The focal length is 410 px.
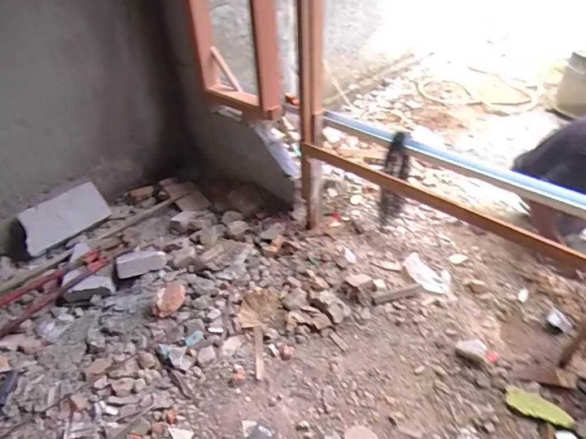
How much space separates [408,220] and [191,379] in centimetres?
120.6

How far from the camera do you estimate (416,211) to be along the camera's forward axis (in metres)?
2.054

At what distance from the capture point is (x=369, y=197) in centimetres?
209.9

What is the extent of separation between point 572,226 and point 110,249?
1.957m

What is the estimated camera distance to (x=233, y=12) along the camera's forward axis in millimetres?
2215

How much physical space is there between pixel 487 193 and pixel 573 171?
1.791 feet

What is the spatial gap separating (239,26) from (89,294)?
161.2cm

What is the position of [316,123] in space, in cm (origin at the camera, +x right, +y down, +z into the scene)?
(9.7, -40.2, 171.4)

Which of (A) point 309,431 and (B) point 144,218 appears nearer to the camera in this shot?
(A) point 309,431

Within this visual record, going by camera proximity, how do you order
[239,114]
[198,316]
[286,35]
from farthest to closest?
1. [286,35]
2. [239,114]
3. [198,316]

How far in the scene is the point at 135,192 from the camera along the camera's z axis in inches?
86.75

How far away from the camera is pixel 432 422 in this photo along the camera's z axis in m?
1.262

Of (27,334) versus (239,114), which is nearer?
(27,334)

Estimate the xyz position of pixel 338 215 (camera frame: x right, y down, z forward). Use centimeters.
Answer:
(22.6, -1.8, 204.6)

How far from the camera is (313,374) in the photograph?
1.409 meters

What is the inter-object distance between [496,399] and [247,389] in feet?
2.625

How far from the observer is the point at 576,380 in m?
1.330

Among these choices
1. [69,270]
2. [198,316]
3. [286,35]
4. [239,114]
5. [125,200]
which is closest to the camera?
[198,316]

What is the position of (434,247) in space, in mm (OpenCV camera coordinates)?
(629, 125, 1826)

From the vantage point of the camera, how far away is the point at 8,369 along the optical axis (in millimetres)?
1494

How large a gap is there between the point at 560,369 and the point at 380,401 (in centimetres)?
61.7

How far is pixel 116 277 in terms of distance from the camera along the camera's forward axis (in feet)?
5.661

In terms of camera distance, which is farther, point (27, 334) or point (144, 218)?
point (144, 218)
